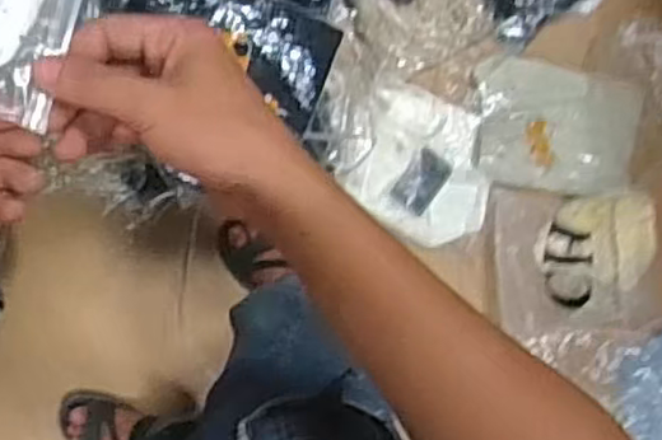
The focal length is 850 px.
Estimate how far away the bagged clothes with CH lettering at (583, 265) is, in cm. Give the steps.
Edges: (490, 252), (658, 252)
Real size ≈ 28.1 cm
Apparent size = 658 - 490 = 168 px
Depth = focal length × real size / apparent size = 850 × 28.1 / 168 = 142.2 cm
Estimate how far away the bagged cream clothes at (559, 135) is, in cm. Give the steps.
Edges: (478, 128), (639, 128)
Real size ≈ 26.8 cm
Apparent size = 639 - 478 = 161 px
Depth = focal length × real size / apparent size = 850 × 26.8 / 161 = 141.5 cm
